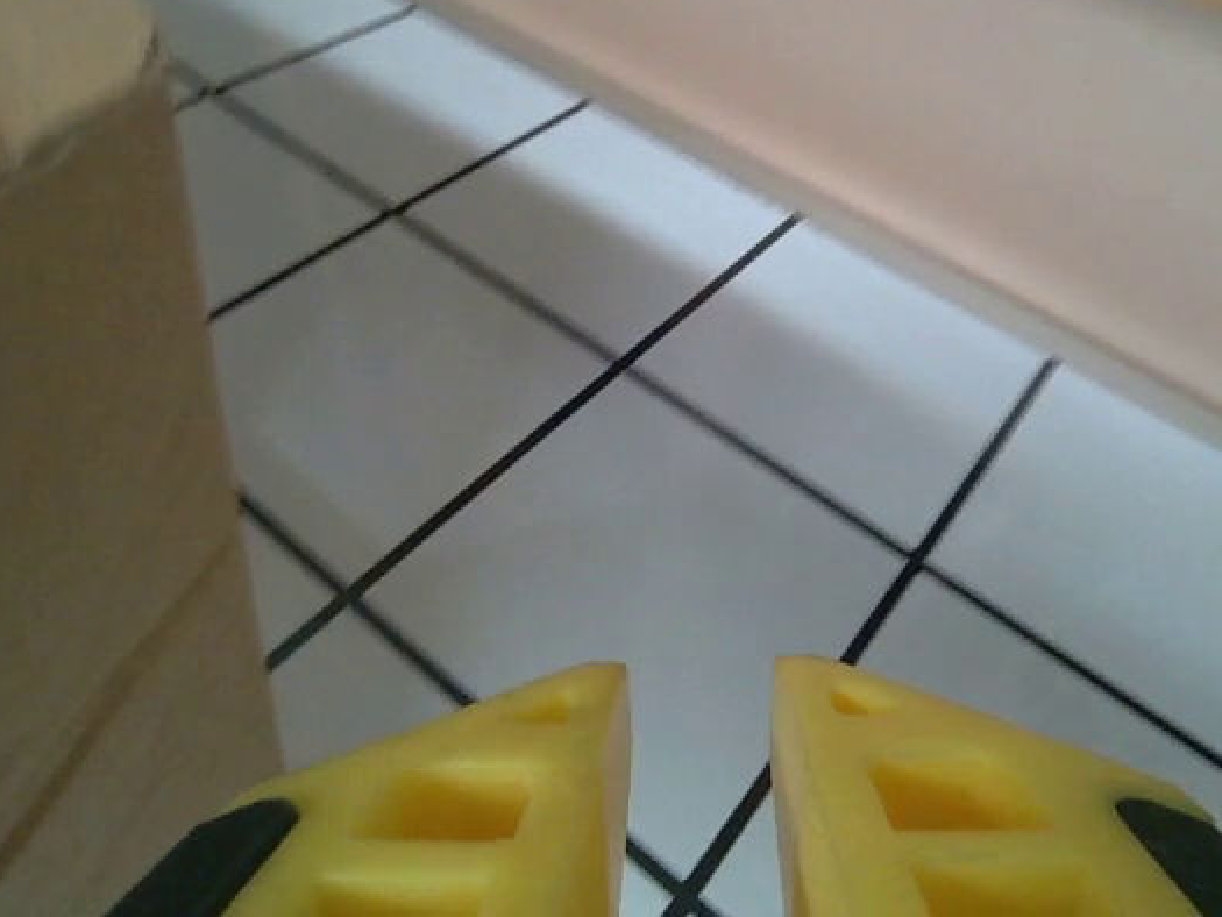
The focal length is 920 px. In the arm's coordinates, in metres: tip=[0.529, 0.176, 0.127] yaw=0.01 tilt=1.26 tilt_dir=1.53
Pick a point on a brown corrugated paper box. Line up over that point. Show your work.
Brown corrugated paper box: pixel (38, 427)
Where the gripper would land: below the picture
Offset right in the picture ≈ -0.060 m
Offset up in the picture ≈ 0.009 m
Picture right, in the arm's axes = (cos(yaw), sin(yaw)) = (cos(0.01), sin(0.01)) = (1.000, 0.010)
Picture up, in the arm's axes = (-sin(yaw), cos(yaw)) = (-0.010, 1.000)
Move = offset right × picture right + offset up × picture up = -0.060 × (1.000, 0.010) + 0.009 × (-0.010, 1.000) = (-0.060, 0.008) m
Target = tip + move = (0.529, 0.176) + (-0.060, 0.008) = (0.469, 0.184) m
Distance to move = √((-0.060)² + 0.008²) = 0.061 m
Lined up before moving (within 0.02 m)? 0.061 ≥ 0.02, so no
